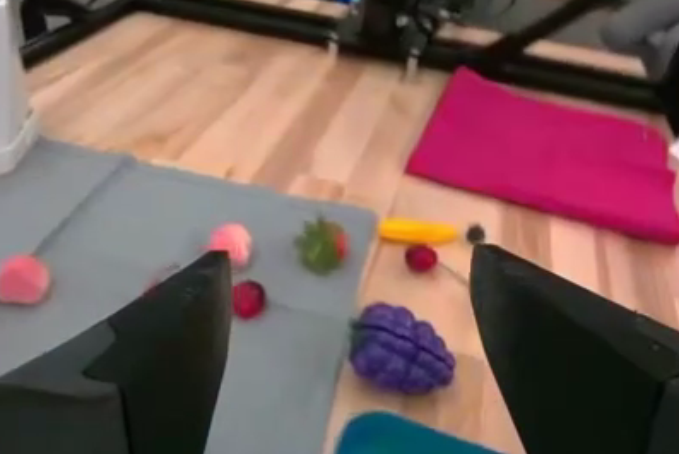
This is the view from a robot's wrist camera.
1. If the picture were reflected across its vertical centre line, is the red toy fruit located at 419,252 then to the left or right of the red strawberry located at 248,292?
left
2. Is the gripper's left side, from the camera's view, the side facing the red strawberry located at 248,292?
yes
